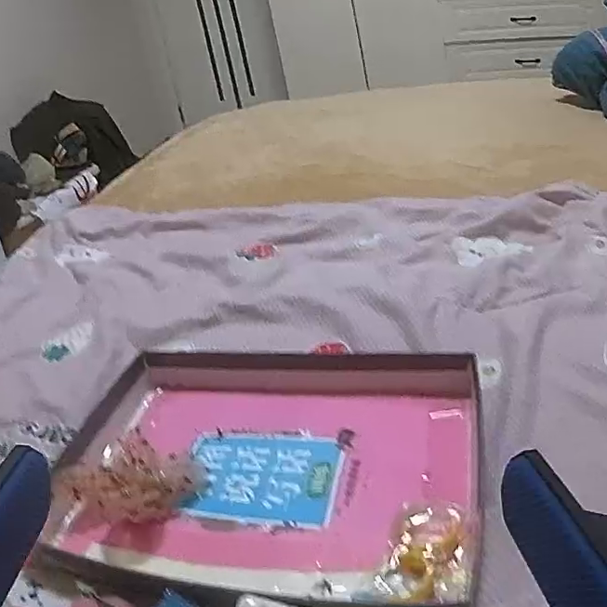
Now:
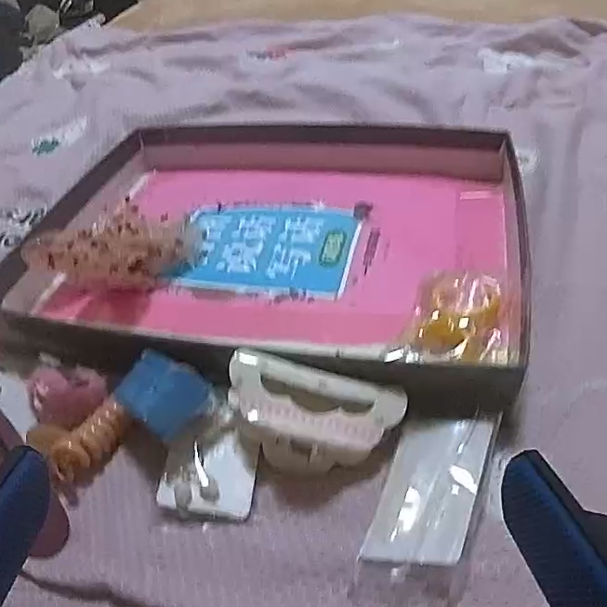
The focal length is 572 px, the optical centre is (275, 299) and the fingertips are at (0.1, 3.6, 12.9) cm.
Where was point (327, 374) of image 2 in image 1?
out of view
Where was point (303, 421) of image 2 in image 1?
out of view
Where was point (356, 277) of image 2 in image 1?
[339, 507]
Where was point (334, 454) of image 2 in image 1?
out of view
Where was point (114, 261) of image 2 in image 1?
[133, 502]
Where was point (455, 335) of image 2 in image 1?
[420, 565]
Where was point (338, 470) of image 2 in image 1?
out of view
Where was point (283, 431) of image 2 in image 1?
out of view
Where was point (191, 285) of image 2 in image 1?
[199, 515]
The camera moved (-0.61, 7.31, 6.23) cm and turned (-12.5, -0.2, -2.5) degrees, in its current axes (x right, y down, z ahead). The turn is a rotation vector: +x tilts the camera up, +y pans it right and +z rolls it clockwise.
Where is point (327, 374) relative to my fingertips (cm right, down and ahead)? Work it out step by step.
Match in image 1: out of view, so can't triangulate
Depth by eye ≈ 23.8 cm
Right of the camera = (x - centre x) × depth / focal length = (327 - 275) × 23.8 / 572 = 2.2 cm
Down from the camera = (y - centre y) × depth / focal length = (374 - 299) × 23.8 / 572 = 3.1 cm
Offset = (right, down, depth) - fingertips = (2.2, 3.1, 23.8) - (0.1, 3.6, 12.9) = (2.1, -0.5, 10.9) cm
Between the fingers? no
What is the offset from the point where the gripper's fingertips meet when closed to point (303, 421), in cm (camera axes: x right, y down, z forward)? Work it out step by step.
Match in image 1: out of view, so can't triangulate
Depth by eye ≈ 22.6 cm
Right of the camera = (x - centre x) × depth / focal length = (303 - 275) × 22.6 / 572 = 1.1 cm
Down from the camera = (y - centre y) × depth / focal length = (421 - 299) × 22.6 / 572 = 4.8 cm
Offset = (right, down, depth) - fingertips = (1.1, 4.8, 22.6) - (0.1, 3.6, 12.9) = (1.0, 1.2, 9.7) cm
Between the fingers? no
